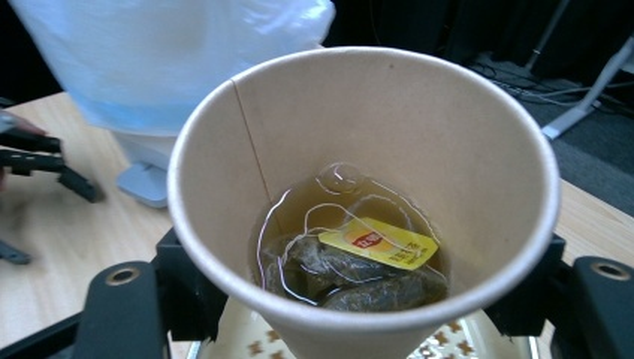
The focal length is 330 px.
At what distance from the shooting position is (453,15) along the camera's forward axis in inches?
59.82

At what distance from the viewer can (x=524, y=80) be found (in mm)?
1877

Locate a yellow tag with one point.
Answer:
(379, 243)

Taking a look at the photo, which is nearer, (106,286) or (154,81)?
(106,286)

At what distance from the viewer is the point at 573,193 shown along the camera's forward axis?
0.37 m

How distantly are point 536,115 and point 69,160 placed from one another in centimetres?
191.8

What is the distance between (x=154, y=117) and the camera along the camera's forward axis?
0.838 feet

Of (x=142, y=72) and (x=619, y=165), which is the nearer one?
(x=142, y=72)

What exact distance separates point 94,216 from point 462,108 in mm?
372

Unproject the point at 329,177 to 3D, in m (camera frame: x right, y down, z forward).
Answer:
(0.005, -0.001, 0.127)

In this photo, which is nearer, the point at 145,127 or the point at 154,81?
the point at 154,81

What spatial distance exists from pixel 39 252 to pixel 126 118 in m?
0.17

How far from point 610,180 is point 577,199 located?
54.40 inches

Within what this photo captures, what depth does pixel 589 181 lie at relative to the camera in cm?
135.2

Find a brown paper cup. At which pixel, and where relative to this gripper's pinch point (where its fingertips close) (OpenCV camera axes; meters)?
(359, 201), offset (0.008, 0.002, 0.017)

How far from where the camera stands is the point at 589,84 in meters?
1.75

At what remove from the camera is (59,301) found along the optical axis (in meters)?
0.28

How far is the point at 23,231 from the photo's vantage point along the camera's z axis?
320 mm

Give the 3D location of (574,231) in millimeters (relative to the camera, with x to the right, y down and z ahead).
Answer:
(268, 54, 334)
